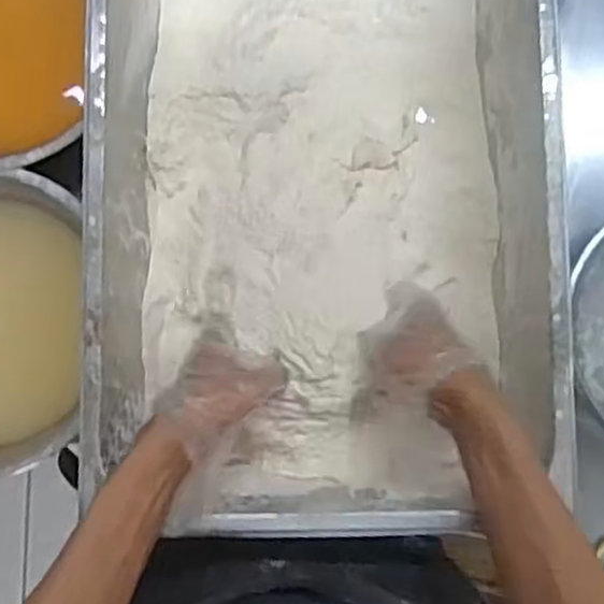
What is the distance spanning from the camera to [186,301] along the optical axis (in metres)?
0.633

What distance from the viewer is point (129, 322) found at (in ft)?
1.932

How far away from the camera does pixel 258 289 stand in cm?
58.1

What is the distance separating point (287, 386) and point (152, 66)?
11.65 inches

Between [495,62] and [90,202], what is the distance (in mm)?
347

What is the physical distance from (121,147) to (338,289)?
0.628 feet

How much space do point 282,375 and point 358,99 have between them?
0.870ft

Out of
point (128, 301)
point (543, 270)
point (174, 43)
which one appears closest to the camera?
point (543, 270)

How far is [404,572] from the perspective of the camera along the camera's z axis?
63.9cm

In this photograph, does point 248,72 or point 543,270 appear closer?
point 543,270

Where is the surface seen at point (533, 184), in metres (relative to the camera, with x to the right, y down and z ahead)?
(0.167, -0.085, 0.551)

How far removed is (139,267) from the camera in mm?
615

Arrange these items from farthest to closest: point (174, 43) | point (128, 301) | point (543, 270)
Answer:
1. point (174, 43)
2. point (128, 301)
3. point (543, 270)

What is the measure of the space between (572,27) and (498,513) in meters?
0.463

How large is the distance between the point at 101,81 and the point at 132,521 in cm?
29.2

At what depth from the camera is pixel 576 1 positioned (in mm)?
695

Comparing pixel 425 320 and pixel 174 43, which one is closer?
pixel 425 320

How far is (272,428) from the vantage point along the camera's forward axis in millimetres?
586

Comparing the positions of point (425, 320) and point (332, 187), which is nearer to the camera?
point (425, 320)

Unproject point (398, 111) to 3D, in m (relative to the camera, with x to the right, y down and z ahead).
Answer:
(0.086, -0.170, 0.679)

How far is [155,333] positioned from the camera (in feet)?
2.107

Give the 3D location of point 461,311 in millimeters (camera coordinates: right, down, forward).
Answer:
(136, 7, 662)

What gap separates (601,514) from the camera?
0.741 meters
